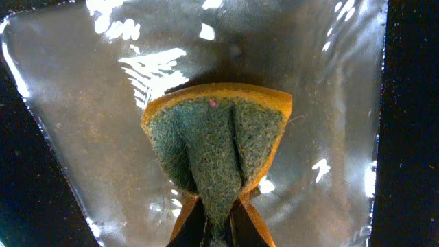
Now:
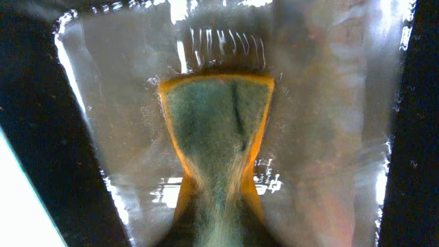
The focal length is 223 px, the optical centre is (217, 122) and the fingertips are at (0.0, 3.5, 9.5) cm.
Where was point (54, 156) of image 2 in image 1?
[10, 169]
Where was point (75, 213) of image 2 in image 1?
[33, 224]
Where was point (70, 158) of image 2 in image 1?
[29, 171]
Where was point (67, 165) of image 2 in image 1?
[26, 178]
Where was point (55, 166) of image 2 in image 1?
[12, 179]
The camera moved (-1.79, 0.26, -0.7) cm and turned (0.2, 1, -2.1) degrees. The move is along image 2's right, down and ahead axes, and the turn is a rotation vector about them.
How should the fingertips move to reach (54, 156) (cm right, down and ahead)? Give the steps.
Same point in image 1: (10, 169)
Lens distortion: small
With the camera's turn undone = (10, 169) rotated by (-0.2, -1, 2.1) degrees = (1, 163)
Disparity in x = 1 - 54 = -53 px
Pixels from centre = 1 - 217 = -216 px
Depth = (focal length * move right - pixels from centre * move ahead) / disparity = (223 * (-1.79) - (-216) * (-0.7)) / (-53) = (-399.17 - 151.2) / (-53) = -550.37 / (-53) = 10.4 cm
Right of the camera = (x - centre x) * depth / focal length = (54 - 217) * 10.4 / 223 = -7.6 cm
Down from the camera = (y - centre y) * depth / focal length = (156 - 122) * 10.4 / 223 = 1.6 cm
From the fingertips = (right, down, depth) - fingertips = (-7.6, 1.6, 10.4) - (0.0, 3.5, 9.5) = (-7.6, -1.9, 0.9) cm
Between the fingers? no
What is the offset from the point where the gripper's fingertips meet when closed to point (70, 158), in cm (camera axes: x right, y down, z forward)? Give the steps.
Same point in image 1: (29, 171)
Lens distortion: small
With the camera's turn undone = (29, 171) rotated by (-0.2, -1, 2.1) degrees = (20, 165)
Disparity in x = 20 - 70 = -50 px
Pixels from centre = 20 - 217 = -197 px
Depth = (focal length * move right - pixels from centre * move ahead) / disparity = (223 * (-1.79) - (-197) * (-0.7)) / (-50) = (-399.17 - 137.9) / (-50) = -537.07 / (-50) = 10.7 cm
Right of the camera = (x - centre x) * depth / focal length = (70 - 217) * 10.7 / 223 = -7.1 cm
Down from the camera = (y - centre y) * depth / focal length = (158 - 122) * 10.7 / 223 = 1.7 cm
From the fingertips = (right, down, depth) - fingertips = (-7.1, 1.7, 10.7) - (0.0, 3.5, 9.5) = (-7.1, -1.8, 1.2) cm
Between the fingers? no
